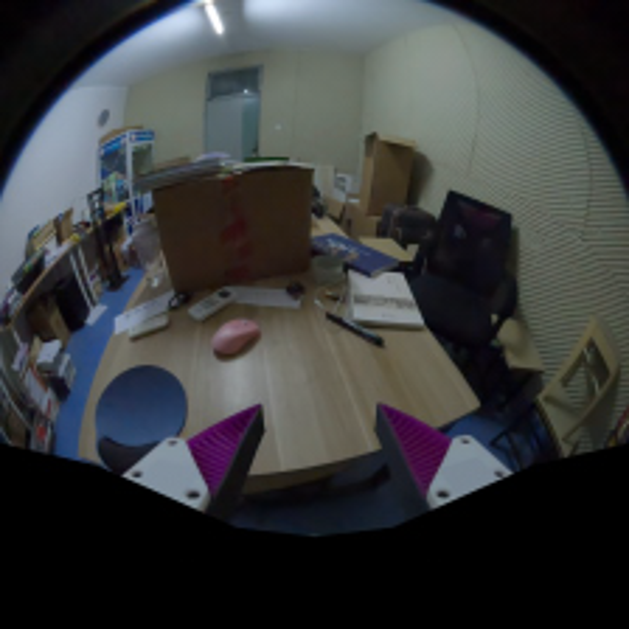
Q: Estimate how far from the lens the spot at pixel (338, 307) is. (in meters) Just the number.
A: 0.606
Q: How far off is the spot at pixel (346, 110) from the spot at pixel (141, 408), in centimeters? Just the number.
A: 431.8
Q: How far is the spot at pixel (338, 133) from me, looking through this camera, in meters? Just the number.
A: 3.110
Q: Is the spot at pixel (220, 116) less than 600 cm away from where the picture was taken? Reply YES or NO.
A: YES
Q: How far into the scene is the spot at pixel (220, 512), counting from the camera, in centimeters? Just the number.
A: 6.5
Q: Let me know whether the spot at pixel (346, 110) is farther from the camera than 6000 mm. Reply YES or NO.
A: NO
